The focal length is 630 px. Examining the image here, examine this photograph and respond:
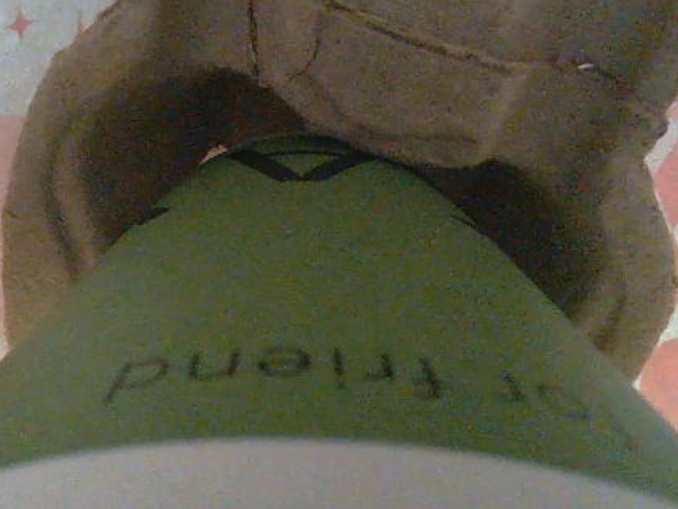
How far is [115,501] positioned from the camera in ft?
0.139

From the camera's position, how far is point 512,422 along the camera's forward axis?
51 mm

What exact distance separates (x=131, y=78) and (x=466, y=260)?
0.189ft

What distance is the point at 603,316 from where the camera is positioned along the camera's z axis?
11.7 centimetres

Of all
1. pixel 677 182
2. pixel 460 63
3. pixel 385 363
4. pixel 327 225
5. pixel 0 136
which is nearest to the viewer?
pixel 385 363

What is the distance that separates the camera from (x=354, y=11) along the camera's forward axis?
0.298 feet

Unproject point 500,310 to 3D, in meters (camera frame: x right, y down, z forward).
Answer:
(0.017, 0.006, 0.068)

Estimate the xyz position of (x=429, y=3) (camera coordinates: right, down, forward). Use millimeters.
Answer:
(12, -35, 91)

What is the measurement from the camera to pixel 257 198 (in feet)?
0.275

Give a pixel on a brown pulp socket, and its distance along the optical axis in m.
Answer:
(380, 40), 0.094 m

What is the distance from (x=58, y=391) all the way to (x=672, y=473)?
5.2cm

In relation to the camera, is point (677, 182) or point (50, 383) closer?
point (50, 383)

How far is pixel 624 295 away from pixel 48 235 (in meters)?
0.101

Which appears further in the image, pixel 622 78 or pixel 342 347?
pixel 622 78

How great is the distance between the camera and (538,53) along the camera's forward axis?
3.81 inches

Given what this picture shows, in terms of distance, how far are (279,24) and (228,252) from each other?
0.132 ft

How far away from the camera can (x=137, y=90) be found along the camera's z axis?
9.7cm

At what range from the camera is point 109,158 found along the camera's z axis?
4.10 inches
